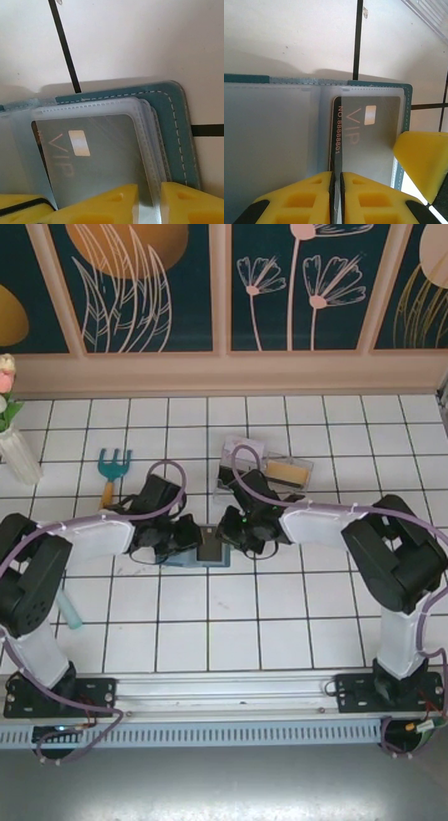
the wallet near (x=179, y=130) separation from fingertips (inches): 1
